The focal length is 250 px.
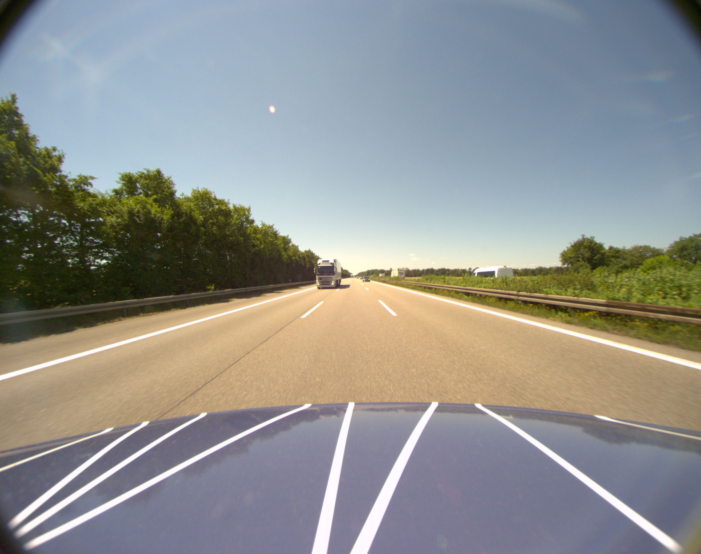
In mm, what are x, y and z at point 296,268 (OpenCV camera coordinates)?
(-11769, -2424, 52701)

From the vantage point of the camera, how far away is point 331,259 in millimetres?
33605

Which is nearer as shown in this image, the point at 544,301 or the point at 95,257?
the point at 544,301

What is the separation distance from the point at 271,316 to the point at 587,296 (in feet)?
36.4

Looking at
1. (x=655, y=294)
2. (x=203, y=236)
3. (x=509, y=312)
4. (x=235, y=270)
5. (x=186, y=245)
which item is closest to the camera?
(x=655, y=294)

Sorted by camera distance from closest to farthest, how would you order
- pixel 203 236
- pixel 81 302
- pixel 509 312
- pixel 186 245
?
1. pixel 509 312
2. pixel 81 302
3. pixel 186 245
4. pixel 203 236

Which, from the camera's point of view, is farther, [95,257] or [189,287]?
[189,287]

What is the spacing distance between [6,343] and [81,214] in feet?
21.2

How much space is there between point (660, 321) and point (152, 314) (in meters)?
18.7

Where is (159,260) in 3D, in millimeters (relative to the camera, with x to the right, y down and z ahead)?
(-12155, -1196, 15588)

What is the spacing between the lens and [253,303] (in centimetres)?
1617

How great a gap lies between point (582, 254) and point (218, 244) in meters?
61.2

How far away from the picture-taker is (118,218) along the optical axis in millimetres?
13554

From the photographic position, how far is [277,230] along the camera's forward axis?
38.0 meters

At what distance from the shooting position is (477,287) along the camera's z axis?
13788mm

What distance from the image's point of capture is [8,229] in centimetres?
890

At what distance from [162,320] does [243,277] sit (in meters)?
17.5

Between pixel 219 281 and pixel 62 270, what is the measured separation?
1110 cm

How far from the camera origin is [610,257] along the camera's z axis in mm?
49715

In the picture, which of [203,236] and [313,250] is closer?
[203,236]

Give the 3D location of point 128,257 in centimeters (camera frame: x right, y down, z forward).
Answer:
(-1225, -124, 1348)

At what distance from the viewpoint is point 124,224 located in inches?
531

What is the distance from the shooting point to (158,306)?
14443mm
